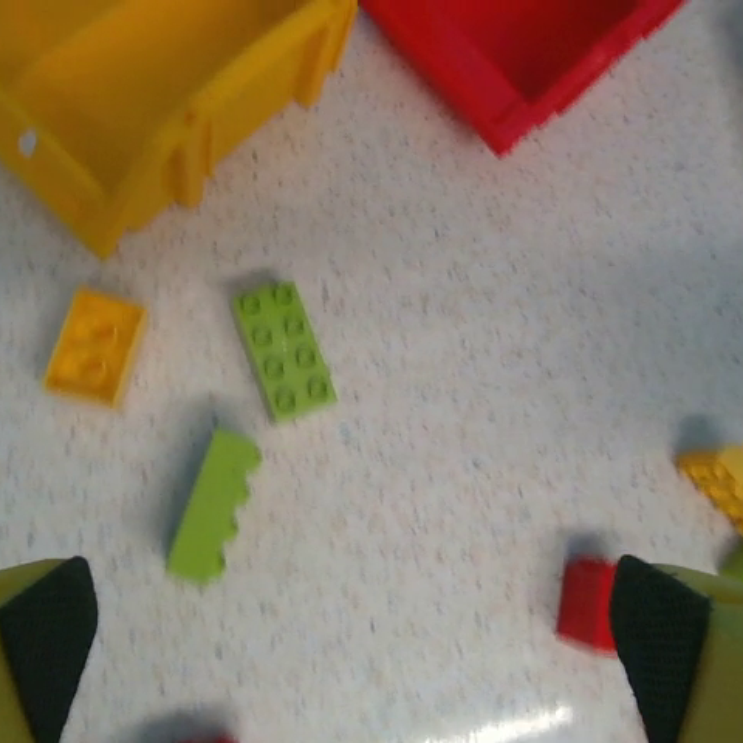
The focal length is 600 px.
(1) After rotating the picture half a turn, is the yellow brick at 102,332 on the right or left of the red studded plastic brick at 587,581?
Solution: right
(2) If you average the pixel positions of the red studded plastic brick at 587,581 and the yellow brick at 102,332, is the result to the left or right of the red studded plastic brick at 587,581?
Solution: left
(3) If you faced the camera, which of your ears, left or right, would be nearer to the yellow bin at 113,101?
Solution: right
